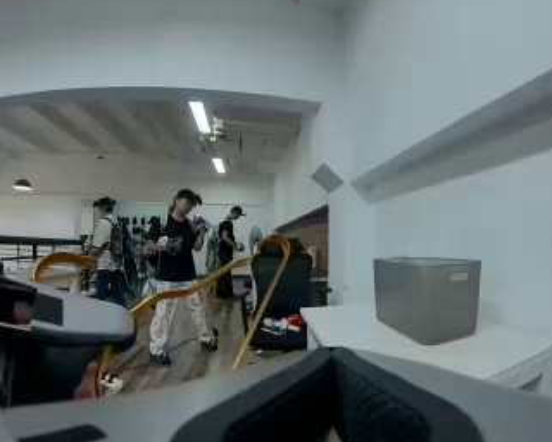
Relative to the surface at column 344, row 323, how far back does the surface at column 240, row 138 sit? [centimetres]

397.3

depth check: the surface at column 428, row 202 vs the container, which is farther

surface at column 428, row 202

